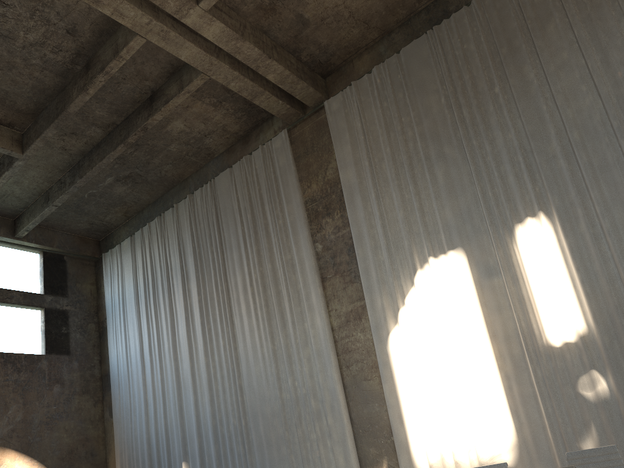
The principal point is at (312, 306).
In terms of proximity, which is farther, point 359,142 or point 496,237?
point 359,142

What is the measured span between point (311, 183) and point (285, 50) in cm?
267

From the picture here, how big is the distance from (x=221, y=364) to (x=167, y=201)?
17.3 ft

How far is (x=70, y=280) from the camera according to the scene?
632 inches

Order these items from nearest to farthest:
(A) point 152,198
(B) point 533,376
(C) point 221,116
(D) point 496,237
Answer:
(B) point 533,376 → (D) point 496,237 → (C) point 221,116 → (A) point 152,198

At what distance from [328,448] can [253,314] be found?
3.46 m

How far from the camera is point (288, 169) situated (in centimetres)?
1187

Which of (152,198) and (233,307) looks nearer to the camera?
(233,307)

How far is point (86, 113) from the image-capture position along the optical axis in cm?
1150

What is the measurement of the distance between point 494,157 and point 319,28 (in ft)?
14.4

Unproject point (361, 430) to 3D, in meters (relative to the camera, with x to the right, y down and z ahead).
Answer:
(0.93, 2.32, 10.02)

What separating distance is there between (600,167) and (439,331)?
3.47 meters

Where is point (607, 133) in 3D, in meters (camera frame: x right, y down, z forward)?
(4.33, -2.53, 7.85)

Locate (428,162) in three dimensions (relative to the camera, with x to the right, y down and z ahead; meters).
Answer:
(2.11, -2.60, 9.67)

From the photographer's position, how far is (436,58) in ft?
32.4

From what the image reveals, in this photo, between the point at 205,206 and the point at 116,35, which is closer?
the point at 116,35

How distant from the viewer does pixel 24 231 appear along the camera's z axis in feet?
47.9

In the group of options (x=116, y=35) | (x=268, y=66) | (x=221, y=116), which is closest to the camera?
(x=116, y=35)

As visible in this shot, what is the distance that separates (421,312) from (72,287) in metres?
11.3

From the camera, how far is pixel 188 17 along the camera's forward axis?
901cm

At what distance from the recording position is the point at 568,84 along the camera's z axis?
8.31 meters

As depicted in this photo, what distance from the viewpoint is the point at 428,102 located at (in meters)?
9.85

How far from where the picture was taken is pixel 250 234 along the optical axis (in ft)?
40.7
